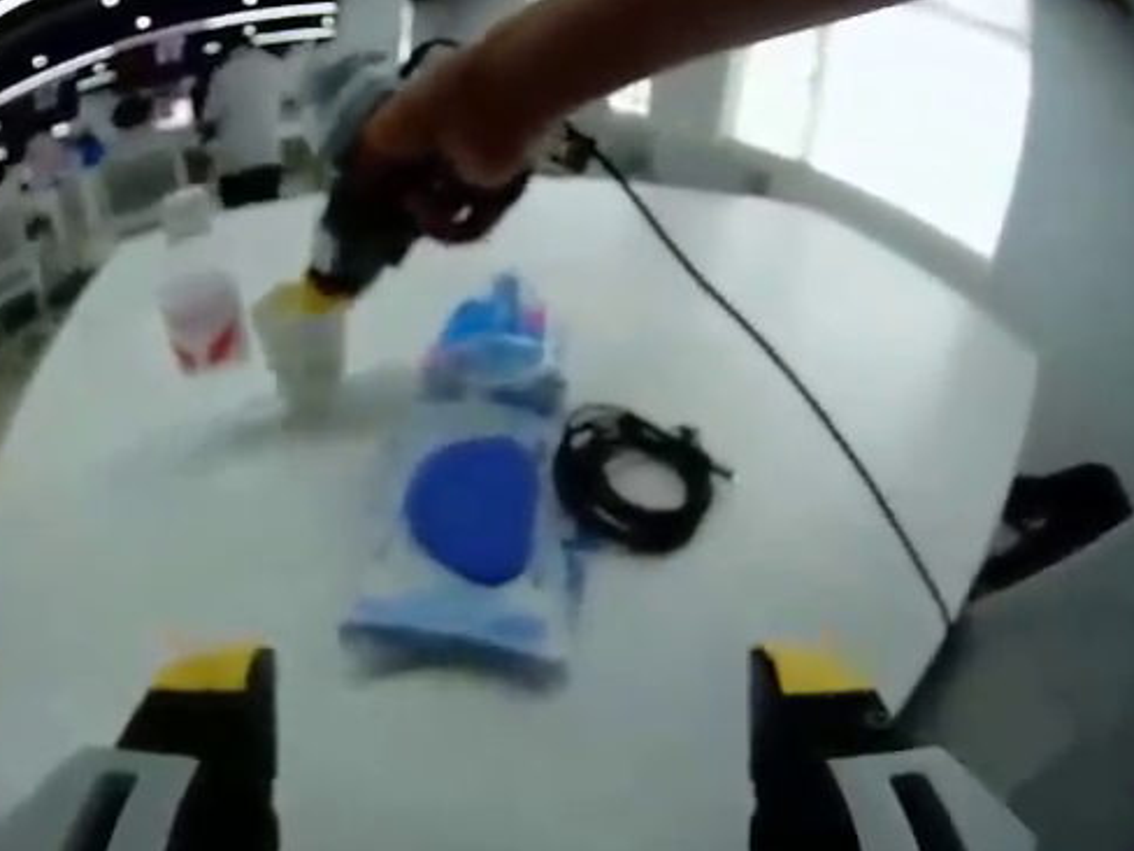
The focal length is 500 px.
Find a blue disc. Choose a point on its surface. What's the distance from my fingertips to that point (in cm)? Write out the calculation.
Where the fingertips would meet: pixel (496, 644), depth ≈ 12.4 cm
Blue disc: pixel (472, 491), depth ≈ 28.6 cm
Forward = object depth - fingertip depth = 28.6 - 12.4 = 16.2 cm
Right of the fingertips ≈ -1.7 cm
Down from the fingertips ≈ -2.8 cm
Distance = sqrt(forward^2 + right^2 + down^2) = sqrt(16.2^2 + (-1.7)^2 + (-2.8)^2) = 16.5 cm
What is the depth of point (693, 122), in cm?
235.4
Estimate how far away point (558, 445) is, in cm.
31.7
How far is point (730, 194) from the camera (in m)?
1.514
